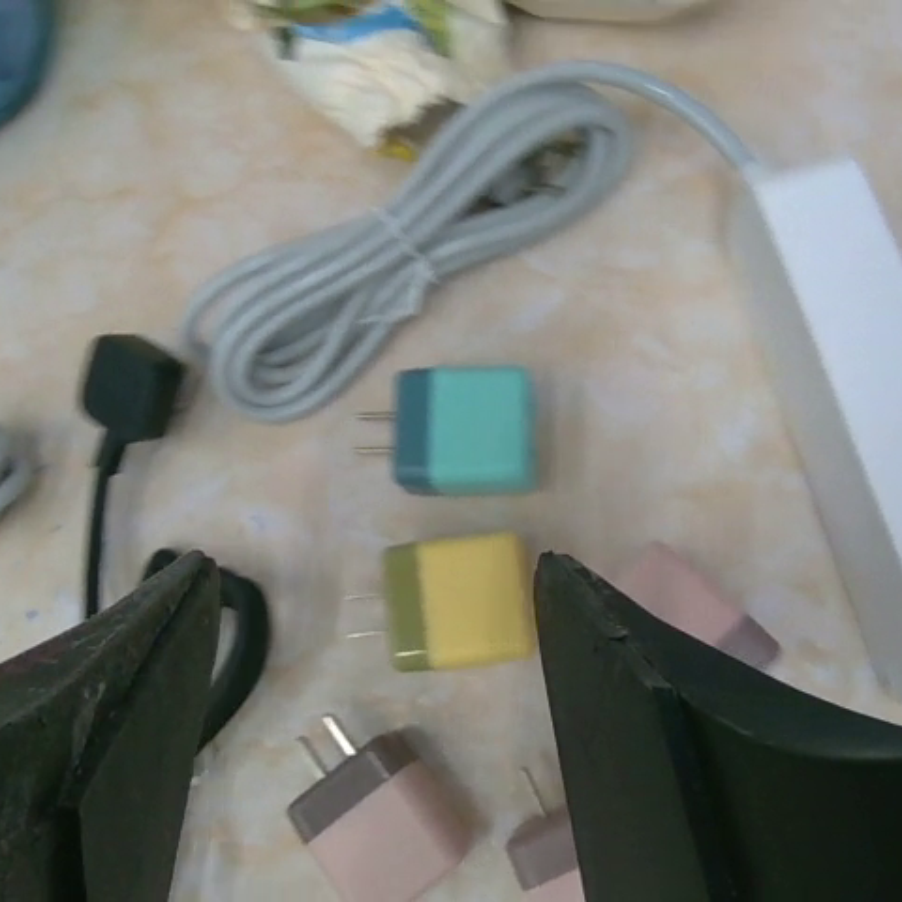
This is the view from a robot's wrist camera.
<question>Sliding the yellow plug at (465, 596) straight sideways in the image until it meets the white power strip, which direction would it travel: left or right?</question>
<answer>Right</answer>
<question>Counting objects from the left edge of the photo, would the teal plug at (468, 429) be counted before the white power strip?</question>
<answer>Yes</answer>
